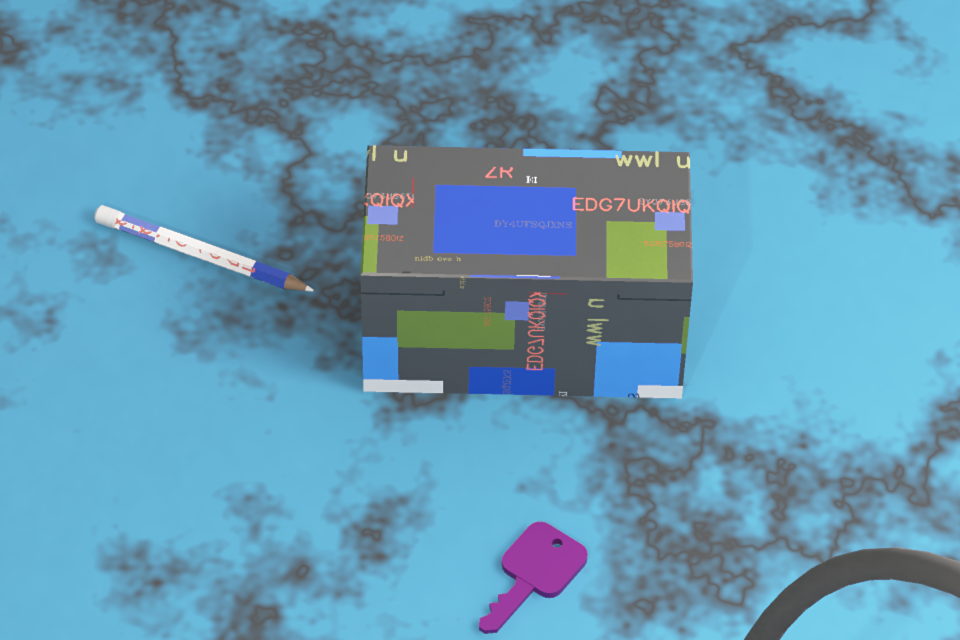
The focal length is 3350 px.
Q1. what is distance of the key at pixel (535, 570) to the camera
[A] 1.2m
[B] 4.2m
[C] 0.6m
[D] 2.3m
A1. A

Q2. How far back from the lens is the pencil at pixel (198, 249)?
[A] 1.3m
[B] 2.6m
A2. A

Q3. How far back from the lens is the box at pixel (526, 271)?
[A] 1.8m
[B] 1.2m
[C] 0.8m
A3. B

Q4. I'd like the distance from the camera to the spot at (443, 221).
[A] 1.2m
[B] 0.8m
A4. A

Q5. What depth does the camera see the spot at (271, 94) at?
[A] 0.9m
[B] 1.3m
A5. B

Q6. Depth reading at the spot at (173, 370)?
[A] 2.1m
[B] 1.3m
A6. B

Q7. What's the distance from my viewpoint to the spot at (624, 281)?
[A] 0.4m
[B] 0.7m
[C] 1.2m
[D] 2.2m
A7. C

